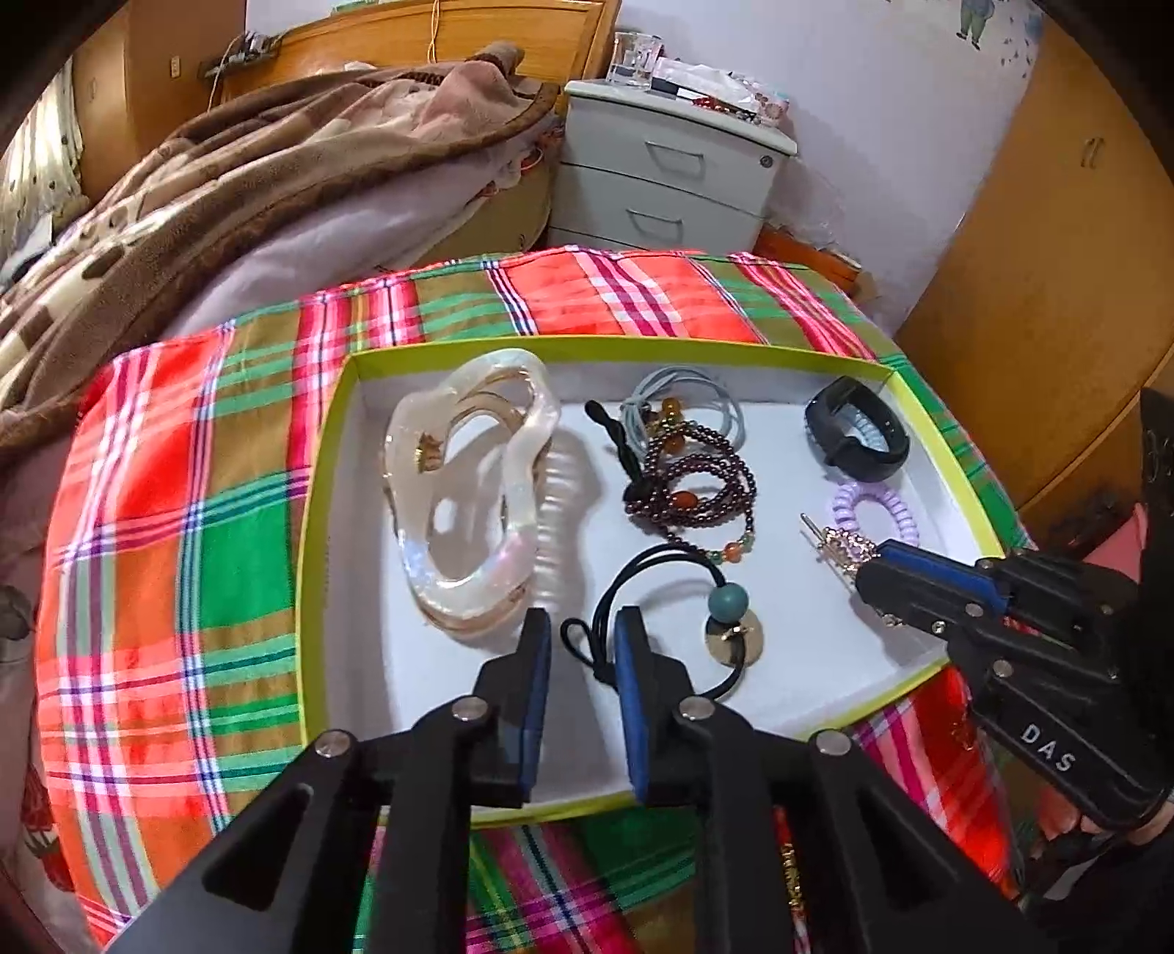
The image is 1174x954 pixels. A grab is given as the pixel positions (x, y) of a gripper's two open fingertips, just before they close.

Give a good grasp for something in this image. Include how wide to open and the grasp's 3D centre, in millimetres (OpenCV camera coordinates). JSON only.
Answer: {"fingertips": [[376, 479], [577, 506]], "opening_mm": 66, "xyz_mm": [-34, -4, 139]}

